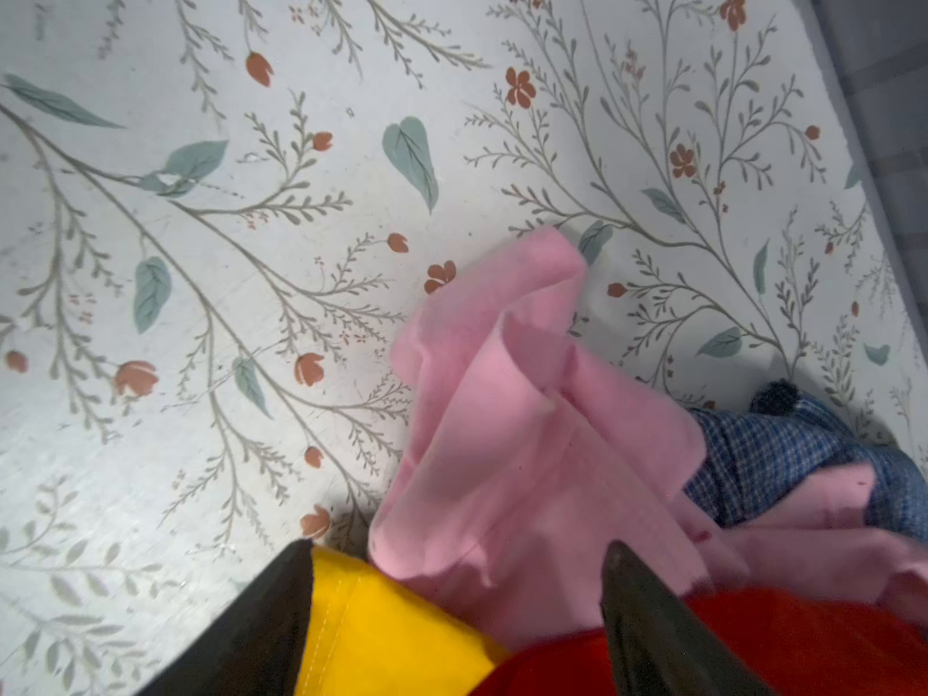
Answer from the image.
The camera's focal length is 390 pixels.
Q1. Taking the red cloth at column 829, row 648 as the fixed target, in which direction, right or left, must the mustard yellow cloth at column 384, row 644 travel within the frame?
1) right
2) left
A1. 1

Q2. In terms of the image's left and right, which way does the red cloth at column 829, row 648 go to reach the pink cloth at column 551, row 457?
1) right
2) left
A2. 2

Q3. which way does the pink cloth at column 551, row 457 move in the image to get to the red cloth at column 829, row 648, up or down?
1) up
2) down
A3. 2

